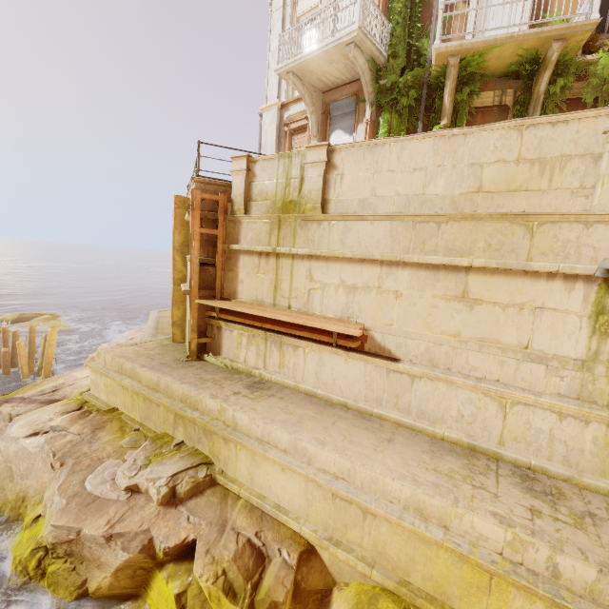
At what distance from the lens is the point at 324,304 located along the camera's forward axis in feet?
23.4

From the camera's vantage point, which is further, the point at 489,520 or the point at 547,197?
the point at 547,197

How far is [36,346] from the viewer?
18.7m

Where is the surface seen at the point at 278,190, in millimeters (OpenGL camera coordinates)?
(-662, 2878, -7707)

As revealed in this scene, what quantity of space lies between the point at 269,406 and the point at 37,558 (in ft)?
15.8

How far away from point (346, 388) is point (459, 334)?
2.58m

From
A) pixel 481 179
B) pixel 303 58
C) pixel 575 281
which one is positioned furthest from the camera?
pixel 303 58

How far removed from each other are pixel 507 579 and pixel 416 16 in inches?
561

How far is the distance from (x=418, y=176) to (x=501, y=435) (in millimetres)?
4963

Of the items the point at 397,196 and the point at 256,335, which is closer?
the point at 397,196

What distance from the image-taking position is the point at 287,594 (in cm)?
455

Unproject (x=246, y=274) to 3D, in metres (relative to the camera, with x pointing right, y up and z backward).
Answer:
(-1.57, 0.82, -8.32)

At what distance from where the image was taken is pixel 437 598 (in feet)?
13.8

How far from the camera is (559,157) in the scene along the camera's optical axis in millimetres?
4832

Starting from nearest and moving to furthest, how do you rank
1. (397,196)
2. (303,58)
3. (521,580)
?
1. (521,580)
2. (397,196)
3. (303,58)

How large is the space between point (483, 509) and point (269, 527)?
3.50 meters

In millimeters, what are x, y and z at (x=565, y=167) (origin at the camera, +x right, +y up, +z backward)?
(4122, 2155, -4805)

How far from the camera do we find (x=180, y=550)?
515 cm

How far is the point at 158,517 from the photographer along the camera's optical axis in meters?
5.50

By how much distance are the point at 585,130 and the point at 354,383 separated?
5780 mm

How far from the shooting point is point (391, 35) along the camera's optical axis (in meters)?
10.0

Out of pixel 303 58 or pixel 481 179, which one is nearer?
pixel 481 179

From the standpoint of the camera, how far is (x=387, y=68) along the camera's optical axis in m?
9.99
